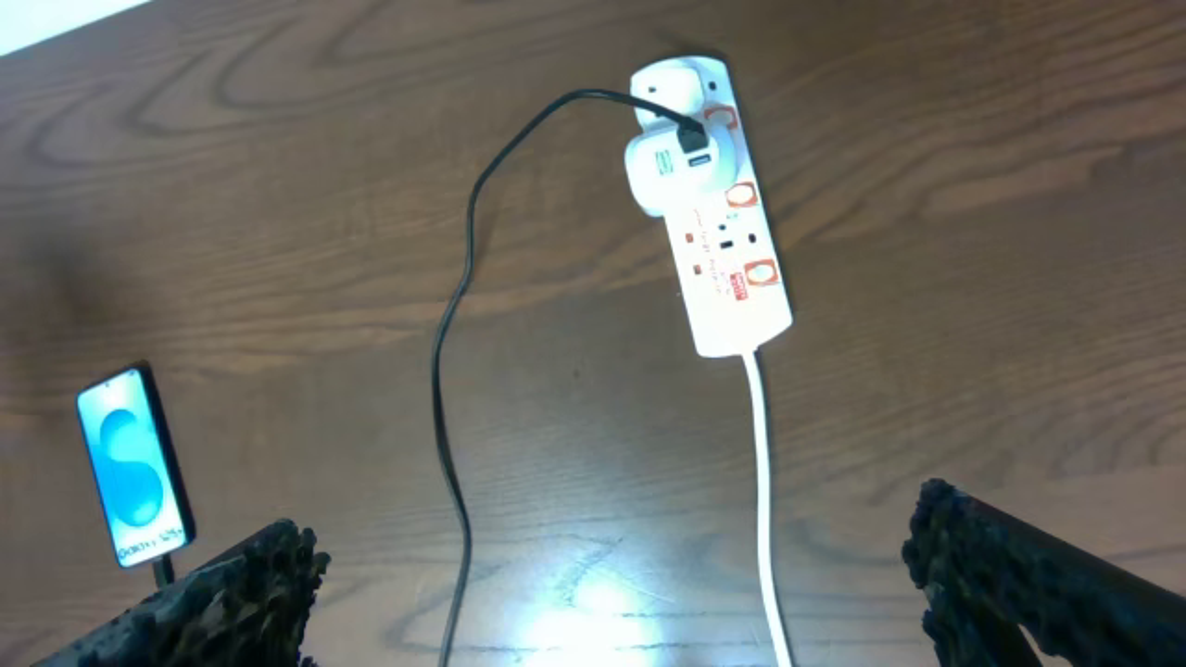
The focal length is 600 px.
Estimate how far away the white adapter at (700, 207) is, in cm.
40.9
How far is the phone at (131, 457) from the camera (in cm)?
51.0
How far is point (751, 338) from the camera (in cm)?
39.3
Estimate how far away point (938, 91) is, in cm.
40.3
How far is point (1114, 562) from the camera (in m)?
0.364
